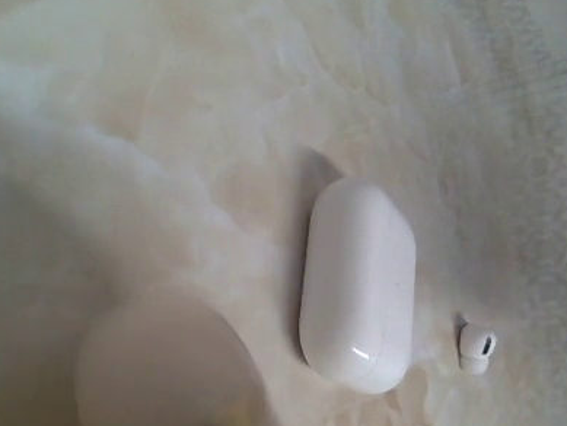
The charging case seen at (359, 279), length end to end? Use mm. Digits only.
59
